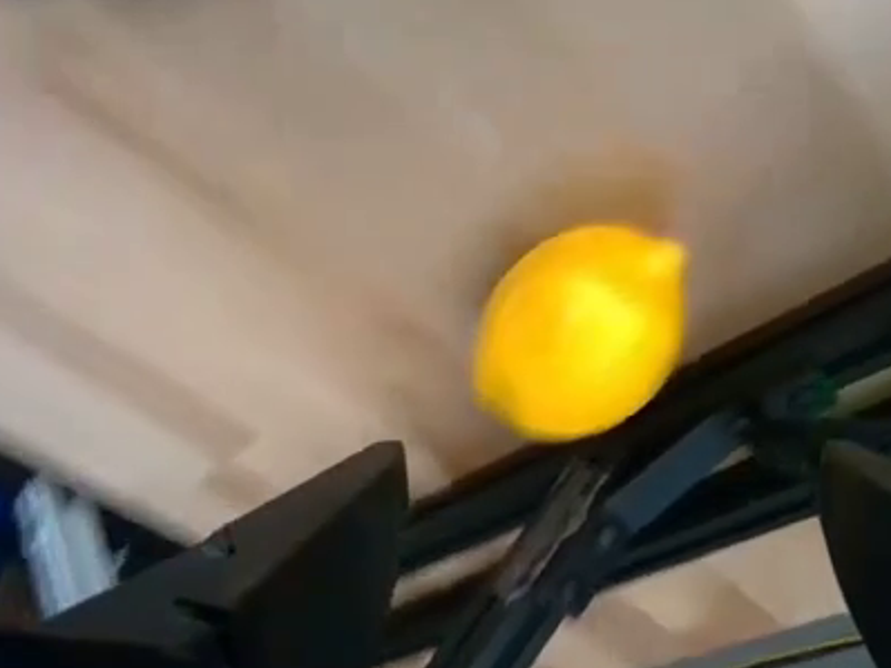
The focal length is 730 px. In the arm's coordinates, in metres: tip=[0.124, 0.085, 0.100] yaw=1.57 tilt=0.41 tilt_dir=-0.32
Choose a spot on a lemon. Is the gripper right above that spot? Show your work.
Lemon: pixel (581, 331)
Going straight down, the gripper lands at: (651, 160)
Error right in the image ~ -0.013 m
Error up in the image ~ -0.023 m
Image right, in the arm's axes = (cos(yaw), sin(yaw)) = (cos(1.57), sin(1.57)) = (0.001, 1.000)
Image up, in the arm's axes = (-sin(yaw), cos(yaw)) = (-1.000, 0.001)
Move = error right * image right + error up * image up = -0.013 * (0.001, 1.000) + (-0.023) * (-1.000, 0.001) = (0.023, -0.013) m
Target = tip + move = (0.124, 0.085) + (0.023, -0.013) = (0.147, 0.072) m
Length of the move = sqrt(0.023**2 + (-0.013)**2) = 0.026 m
Lined up (within 0.02 m)? 0.026 >= 0.02, so no
